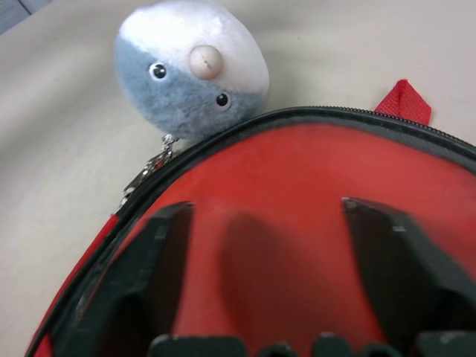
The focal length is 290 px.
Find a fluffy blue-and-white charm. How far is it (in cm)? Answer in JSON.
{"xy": [192, 70], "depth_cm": 12.6}
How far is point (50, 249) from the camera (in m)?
0.170
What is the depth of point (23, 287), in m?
0.160
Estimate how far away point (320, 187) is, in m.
0.117
